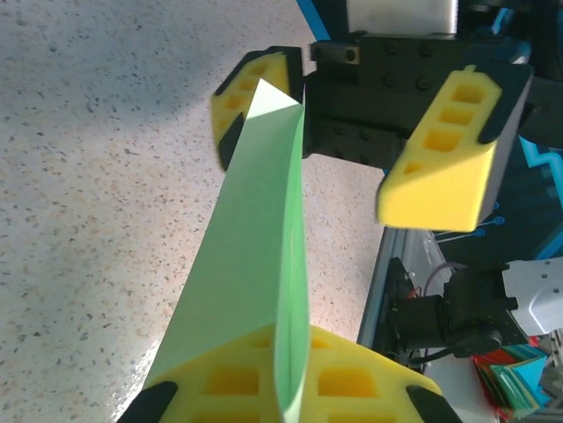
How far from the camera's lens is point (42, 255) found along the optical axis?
6.87 inches

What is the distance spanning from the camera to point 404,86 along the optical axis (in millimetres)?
169

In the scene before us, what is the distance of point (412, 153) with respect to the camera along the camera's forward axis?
0.384 feet

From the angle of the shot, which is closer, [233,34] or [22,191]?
[22,191]

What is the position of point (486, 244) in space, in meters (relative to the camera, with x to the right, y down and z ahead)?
(0.414, 0.067, 0.716)

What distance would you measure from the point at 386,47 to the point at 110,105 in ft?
0.55

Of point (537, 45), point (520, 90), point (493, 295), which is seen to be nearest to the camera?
point (520, 90)

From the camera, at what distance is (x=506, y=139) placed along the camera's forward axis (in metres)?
0.12

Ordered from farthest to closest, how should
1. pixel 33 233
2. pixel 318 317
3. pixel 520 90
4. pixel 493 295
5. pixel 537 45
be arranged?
1. pixel 493 295
2. pixel 318 317
3. pixel 537 45
4. pixel 33 233
5. pixel 520 90

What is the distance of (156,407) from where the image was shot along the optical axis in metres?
0.06

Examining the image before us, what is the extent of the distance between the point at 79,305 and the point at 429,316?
37.0 cm

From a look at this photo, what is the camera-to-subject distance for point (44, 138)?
190 mm

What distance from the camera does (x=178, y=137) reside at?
26.4cm

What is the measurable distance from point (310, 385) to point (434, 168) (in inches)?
3.09

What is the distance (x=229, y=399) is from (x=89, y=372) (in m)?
0.16

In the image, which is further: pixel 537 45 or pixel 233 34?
pixel 233 34

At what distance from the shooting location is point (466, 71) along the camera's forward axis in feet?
0.43

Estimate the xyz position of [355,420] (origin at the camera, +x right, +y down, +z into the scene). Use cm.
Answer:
(1.2, 3.2, 5.5)

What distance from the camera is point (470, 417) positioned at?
2.065ft

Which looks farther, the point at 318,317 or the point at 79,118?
the point at 318,317

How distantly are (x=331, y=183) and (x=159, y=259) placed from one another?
10.33 inches

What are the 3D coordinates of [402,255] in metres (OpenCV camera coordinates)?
(0.193, 0.071, 0.569)

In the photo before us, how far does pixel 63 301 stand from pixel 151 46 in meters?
0.19
